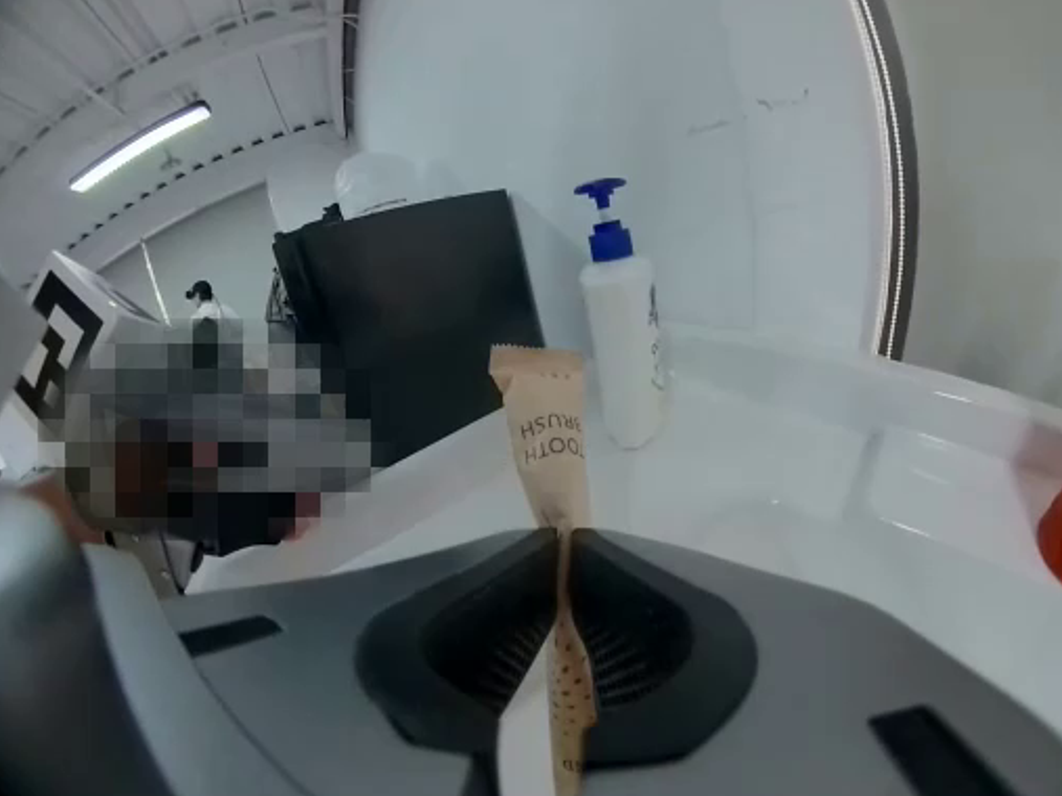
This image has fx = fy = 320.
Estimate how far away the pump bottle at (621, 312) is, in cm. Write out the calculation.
Physical size ≈ 4.7 cm
Endpoints: (587, 318), (653, 308)
Size in pixels = sqrt((653 - 587)^2 + (318 - 308)^2) = 67 px
Distance from the camera = focal length * physical size / size in pixels = 320 * 4.7 / 67 = 22.4 cm
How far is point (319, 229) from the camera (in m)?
0.375
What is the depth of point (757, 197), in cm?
22.6
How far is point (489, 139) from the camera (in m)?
0.518
